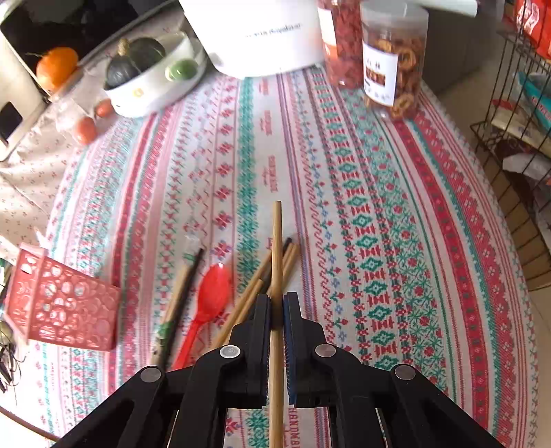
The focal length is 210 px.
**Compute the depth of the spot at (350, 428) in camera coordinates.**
0.044 metres.

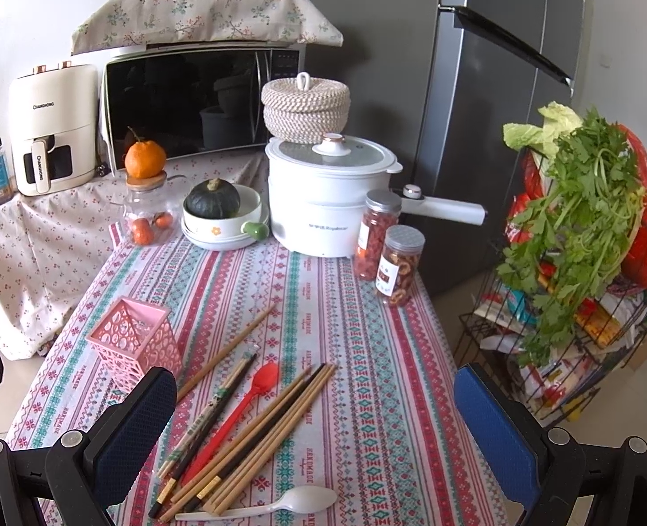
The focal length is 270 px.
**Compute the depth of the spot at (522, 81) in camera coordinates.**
0.723 metres.

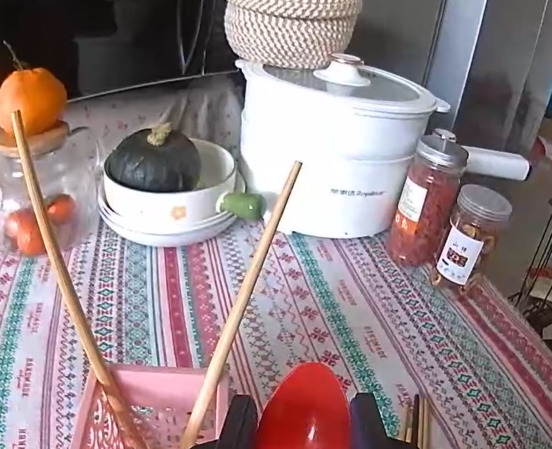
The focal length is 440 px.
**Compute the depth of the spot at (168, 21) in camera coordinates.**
0.611 metres.

